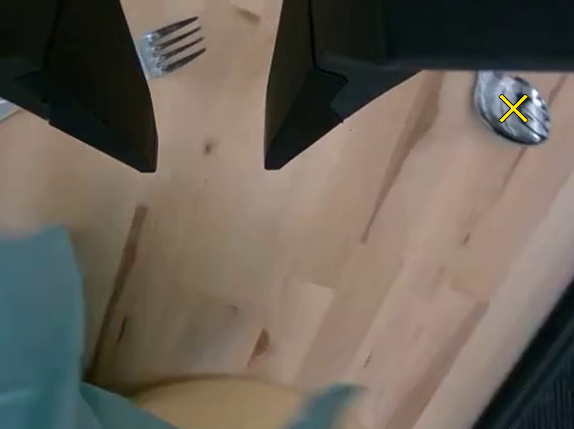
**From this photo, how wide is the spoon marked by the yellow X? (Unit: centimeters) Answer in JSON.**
{"answer_cm": 5.3}

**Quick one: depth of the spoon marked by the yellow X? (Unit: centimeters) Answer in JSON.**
{"answer_cm": 27.4}

